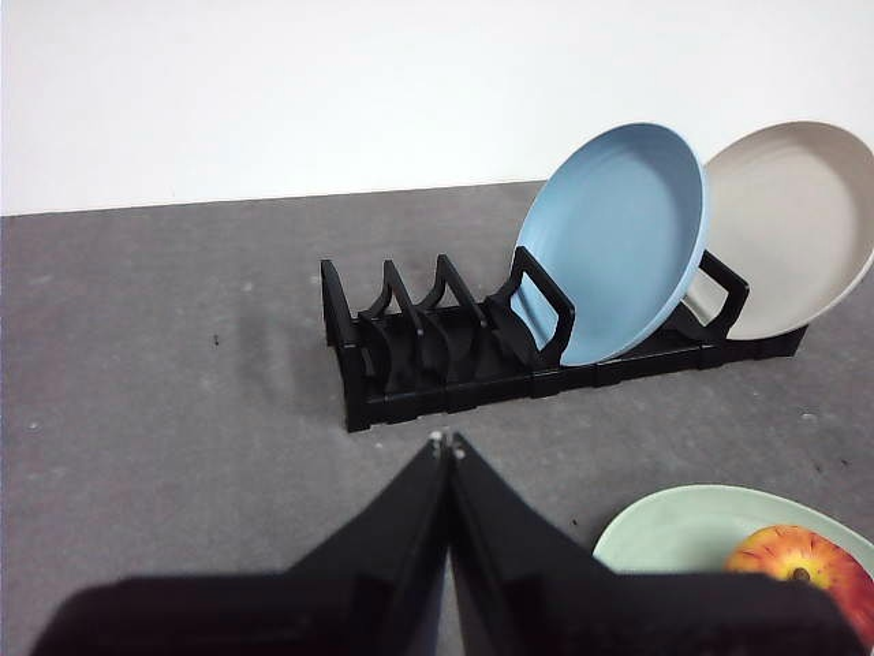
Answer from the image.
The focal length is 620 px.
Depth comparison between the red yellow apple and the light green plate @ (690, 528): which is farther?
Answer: The light green plate is deeper.
